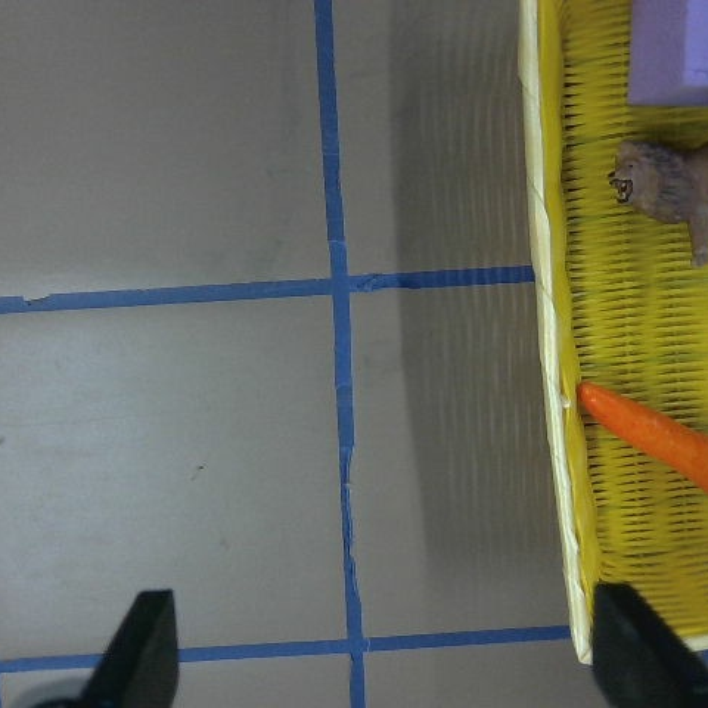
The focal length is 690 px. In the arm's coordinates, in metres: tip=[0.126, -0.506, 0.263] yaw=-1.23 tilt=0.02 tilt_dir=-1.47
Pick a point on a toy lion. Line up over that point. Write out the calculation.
Toy lion: pixel (671, 185)
Where the gripper would land: (342, 404)
Gap right in the picture ≈ 0.177 m
Gap up in the picture ≈ 0.121 m
Picture right, in the arm's axes = (cos(yaw), sin(yaw)) = (cos(-1.23), sin(-1.23)) = (0.334, -0.942)
Picture up, in the arm's axes = (-sin(yaw), cos(yaw)) = (0.942, 0.334)
Move = gap right × picture right + gap up × picture up = 0.177 × (0.334, -0.942) + 0.121 × (0.942, 0.334) = (0.173, -0.126) m
Target = tip + move = (0.126, -0.506) + (0.173, -0.126) = (0.299, -0.632) m
Distance to move = √(0.173² + (-0.126)²) = 0.214 m
Lined up already (within 0.02 m)? 0.214 ≥ 0.02, so no
